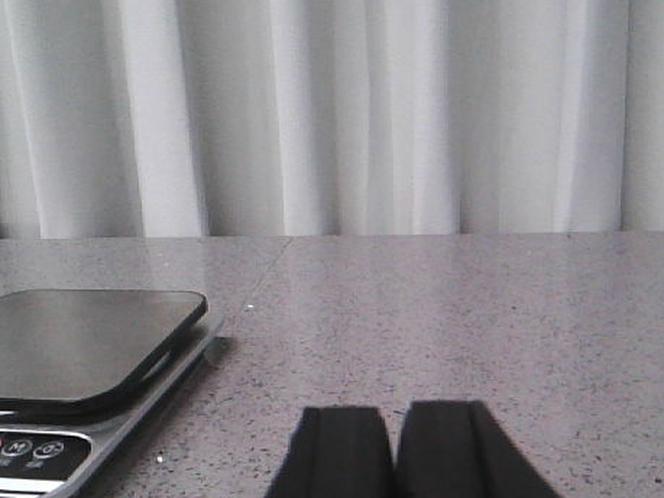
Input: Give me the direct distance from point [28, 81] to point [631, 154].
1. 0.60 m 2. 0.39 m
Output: 1
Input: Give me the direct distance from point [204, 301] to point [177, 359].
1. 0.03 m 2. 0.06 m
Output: 2
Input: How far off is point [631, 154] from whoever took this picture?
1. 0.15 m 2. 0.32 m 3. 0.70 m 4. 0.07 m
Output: 3
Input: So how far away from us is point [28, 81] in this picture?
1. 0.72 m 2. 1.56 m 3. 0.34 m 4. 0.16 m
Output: 1
